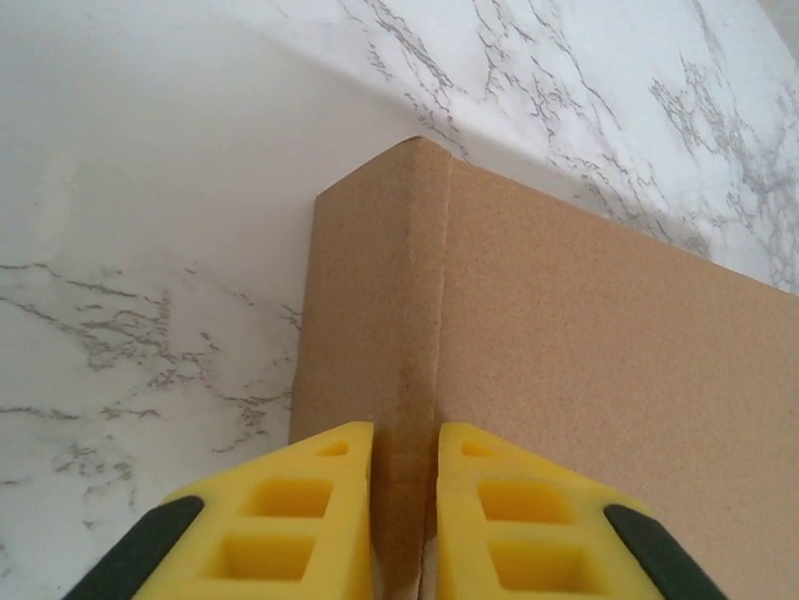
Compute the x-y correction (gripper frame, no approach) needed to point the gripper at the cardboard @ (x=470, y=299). 13 mm to the right / 24 mm up
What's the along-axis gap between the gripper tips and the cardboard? 18 mm
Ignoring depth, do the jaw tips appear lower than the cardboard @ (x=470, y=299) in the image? yes
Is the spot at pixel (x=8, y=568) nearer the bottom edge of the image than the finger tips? yes
